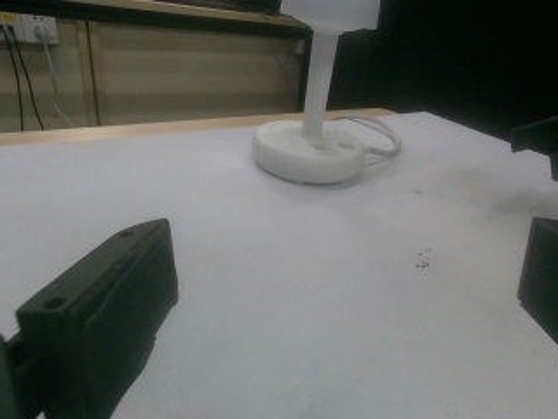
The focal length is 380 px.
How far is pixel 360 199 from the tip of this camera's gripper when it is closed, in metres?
0.243

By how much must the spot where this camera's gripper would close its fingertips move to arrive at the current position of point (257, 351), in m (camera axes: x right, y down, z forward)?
(-0.030, 0.063, 0.076)

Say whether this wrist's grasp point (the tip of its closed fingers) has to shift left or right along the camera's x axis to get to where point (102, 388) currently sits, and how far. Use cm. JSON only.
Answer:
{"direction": "left", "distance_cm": 4.9}

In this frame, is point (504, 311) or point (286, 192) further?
point (286, 192)

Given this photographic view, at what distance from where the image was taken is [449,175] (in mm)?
428

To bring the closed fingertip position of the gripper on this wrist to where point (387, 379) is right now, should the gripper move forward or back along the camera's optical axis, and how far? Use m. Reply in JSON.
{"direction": "forward", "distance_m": 0.067}

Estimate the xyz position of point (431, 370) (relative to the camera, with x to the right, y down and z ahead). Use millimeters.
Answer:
(78, 82, 187)

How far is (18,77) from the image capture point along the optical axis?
48.03 inches

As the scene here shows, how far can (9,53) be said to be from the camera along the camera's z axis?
3.889 ft

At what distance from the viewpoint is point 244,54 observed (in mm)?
1676

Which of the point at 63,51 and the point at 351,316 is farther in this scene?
the point at 63,51

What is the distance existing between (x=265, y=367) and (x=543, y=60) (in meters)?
0.806

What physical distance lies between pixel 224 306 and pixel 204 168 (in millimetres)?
186

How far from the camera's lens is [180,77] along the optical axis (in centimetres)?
155.1

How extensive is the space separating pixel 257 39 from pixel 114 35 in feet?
1.957

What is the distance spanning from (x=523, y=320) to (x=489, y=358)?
0.050m

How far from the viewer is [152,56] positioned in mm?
1454

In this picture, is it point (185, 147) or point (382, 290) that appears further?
point (185, 147)

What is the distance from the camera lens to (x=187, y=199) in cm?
31.3

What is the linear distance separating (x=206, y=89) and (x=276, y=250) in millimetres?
1505

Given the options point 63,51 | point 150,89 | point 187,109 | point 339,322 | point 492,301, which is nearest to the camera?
point 339,322

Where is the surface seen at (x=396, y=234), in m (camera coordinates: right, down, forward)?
(0.096, 0.021, 0.300)

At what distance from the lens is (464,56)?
828mm

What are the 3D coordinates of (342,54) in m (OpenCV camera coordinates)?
(0.206, -0.496, 1.203)

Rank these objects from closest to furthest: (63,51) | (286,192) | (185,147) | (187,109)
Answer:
(286,192)
(185,147)
(63,51)
(187,109)

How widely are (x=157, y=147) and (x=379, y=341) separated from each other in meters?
0.301

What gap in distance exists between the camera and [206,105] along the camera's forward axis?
5.479 feet
